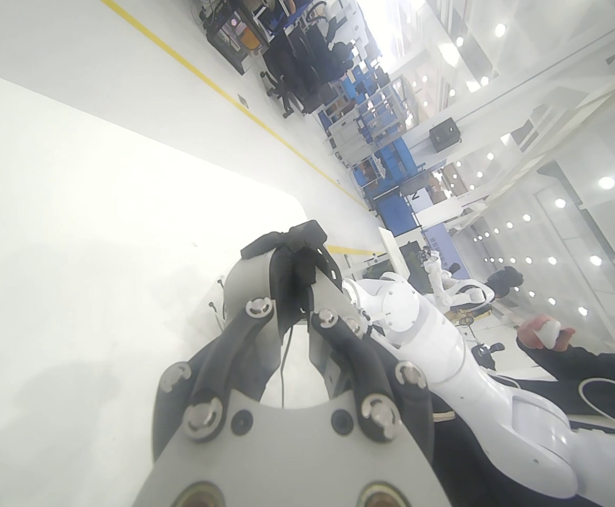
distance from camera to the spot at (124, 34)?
From where the picture was taken, the spot at (124, 34) is about 142.5 centimeters away.
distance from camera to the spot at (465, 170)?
From where the picture was taken, the spot at (465, 170) is about 597.6 centimeters away.
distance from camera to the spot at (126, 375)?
From where the picture was taken, the spot at (126, 375) is about 21.6 centimeters away.
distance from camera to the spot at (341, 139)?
From where the picture was taken, the spot at (341, 139) is about 517.9 centimeters away.
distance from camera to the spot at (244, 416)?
From where the picture was taken, the spot at (244, 416) is about 6.2 centimeters away.
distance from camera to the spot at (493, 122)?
From where the picture was taken, the spot at (493, 122) is about 445.1 centimeters away.
